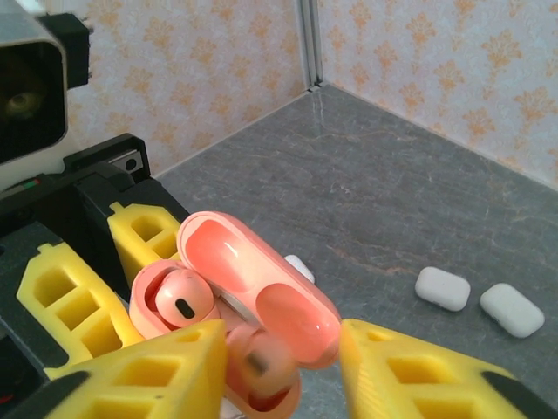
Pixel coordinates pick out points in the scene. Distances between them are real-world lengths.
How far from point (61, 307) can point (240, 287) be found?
53 millimetres

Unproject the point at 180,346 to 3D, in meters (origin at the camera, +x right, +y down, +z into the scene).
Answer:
(-0.022, 0.030, 0.074)

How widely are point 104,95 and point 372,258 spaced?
0.559m

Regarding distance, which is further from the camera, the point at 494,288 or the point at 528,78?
the point at 528,78

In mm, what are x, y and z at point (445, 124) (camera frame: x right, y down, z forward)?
(307, -155, 639)

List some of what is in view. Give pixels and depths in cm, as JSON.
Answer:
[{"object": "corner post", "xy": [309, 44], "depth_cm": 81.0}, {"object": "open lid", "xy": [257, 284], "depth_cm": 10.1}]

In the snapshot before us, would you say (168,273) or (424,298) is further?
(424,298)

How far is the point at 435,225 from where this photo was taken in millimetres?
499

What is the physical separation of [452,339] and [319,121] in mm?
487

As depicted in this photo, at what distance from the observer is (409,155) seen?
0.609 metres

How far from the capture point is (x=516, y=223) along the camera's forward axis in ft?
1.570

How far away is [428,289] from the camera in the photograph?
0.416 m

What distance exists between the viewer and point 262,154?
683 mm

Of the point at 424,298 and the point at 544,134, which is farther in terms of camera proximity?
the point at 544,134

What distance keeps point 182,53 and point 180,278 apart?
0.682 meters

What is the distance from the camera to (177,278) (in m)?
0.097

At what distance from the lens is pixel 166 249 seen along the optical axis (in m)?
0.126

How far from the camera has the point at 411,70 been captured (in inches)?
25.10
